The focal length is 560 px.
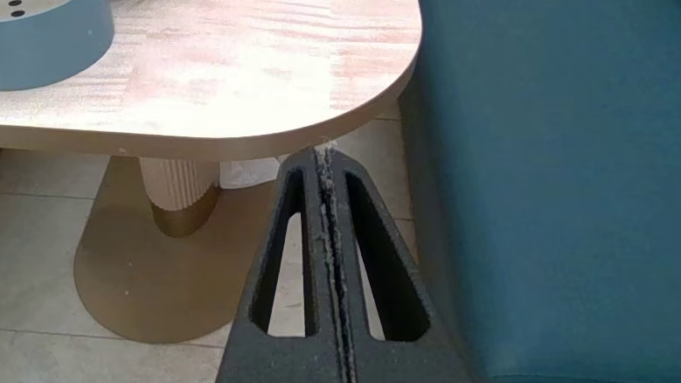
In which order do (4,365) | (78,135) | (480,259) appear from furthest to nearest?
(4,365) → (480,259) → (78,135)

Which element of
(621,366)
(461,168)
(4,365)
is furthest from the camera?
(4,365)

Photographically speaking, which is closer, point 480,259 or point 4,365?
point 480,259

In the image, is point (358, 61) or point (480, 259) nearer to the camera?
point (358, 61)

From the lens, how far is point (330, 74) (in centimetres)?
38.5

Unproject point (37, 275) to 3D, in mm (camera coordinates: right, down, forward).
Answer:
(-608, 169, 1069)

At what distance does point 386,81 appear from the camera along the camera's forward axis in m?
0.386

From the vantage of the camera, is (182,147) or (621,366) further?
(621,366)

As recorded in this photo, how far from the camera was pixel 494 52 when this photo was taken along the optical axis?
96.2 centimetres

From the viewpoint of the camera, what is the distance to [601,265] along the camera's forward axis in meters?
0.696

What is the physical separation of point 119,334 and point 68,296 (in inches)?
5.39

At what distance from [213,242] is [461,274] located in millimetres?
609

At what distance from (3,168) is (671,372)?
1300 millimetres

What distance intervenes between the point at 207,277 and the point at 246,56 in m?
0.798

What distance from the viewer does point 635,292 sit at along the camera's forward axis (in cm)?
67.6

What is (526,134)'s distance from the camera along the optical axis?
83.6 centimetres

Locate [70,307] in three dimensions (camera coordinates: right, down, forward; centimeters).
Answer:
(-52.0, 22.3, 103.5)

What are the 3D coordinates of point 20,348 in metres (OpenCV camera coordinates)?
(-0.585, 0.288, 0.970)

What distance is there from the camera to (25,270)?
3.516 ft

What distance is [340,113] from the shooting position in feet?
1.179

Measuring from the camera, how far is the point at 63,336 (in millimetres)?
997

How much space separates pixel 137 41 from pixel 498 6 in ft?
2.704

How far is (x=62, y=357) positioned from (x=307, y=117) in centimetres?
85.8
